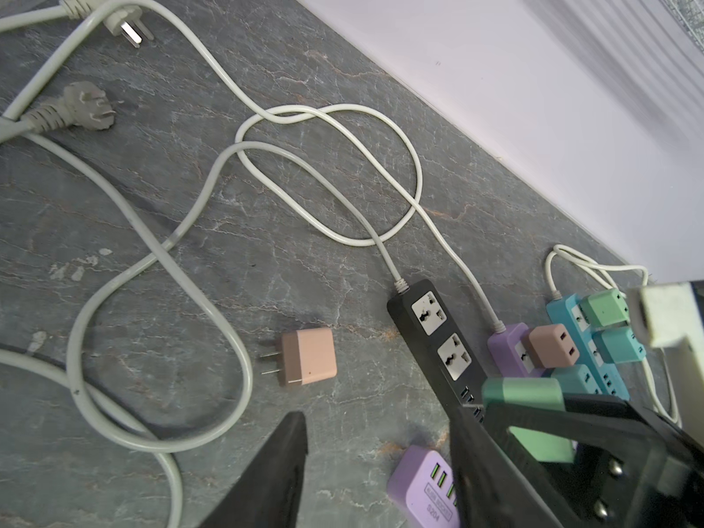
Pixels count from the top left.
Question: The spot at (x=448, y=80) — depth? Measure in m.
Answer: About 0.471 metres.

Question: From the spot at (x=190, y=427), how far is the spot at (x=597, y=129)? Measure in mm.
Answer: That's roughly 652 millimetres.

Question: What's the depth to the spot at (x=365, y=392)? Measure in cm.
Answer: It's 29.0 centimetres away.

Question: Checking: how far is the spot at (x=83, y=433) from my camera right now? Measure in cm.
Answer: Somewhere near 20.9 centimetres.

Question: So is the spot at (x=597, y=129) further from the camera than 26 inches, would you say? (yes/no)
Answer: no

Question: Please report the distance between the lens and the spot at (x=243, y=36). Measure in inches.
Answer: The depth is 14.6 inches.

